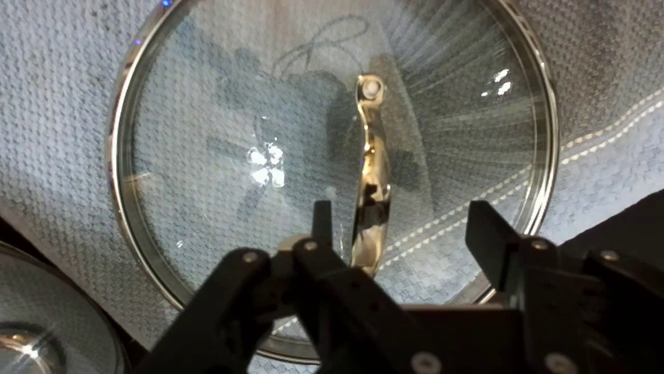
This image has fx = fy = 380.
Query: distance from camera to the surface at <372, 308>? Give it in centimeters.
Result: 8.8 centimeters
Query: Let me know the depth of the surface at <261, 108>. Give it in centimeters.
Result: 20.6 centimeters
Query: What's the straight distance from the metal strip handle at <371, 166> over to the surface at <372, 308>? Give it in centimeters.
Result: 9.4 centimeters
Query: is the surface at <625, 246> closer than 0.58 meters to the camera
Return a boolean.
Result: true
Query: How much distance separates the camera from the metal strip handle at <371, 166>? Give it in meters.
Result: 0.173 meters
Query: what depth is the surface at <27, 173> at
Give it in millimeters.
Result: 200 millimeters
